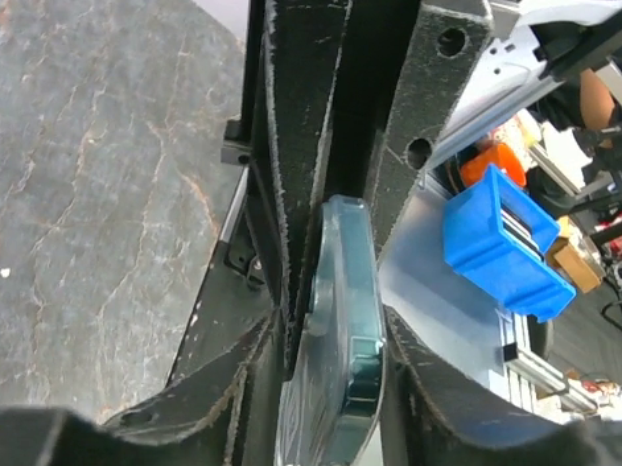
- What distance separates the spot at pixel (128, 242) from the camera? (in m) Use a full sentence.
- Measured from the camera, the spot at pixel (128, 242) is 0.479 m away.
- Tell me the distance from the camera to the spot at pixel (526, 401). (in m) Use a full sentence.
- The camera is separated from the spot at pixel (526, 401) by 0.789 m.
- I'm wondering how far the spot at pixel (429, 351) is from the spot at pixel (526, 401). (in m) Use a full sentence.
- The spot at pixel (526, 401) and the spot at pixel (429, 351) sit about 0.794 m from each other.
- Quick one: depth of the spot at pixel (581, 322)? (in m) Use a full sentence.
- The z-distance from the camera to the spot at pixel (581, 322) is 3.198 m.
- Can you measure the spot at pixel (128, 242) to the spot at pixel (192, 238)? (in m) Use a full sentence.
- The distance from the spot at pixel (128, 242) to the spot at pixel (192, 238) is 0.067 m.
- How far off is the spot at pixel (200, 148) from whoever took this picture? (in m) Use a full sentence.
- The depth of the spot at pixel (200, 148) is 0.589 m.
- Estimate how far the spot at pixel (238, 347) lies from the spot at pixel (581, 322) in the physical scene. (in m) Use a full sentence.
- The distance separating the spot at pixel (581, 322) and the spot at pixel (238, 347) is roughly 3.590 m.
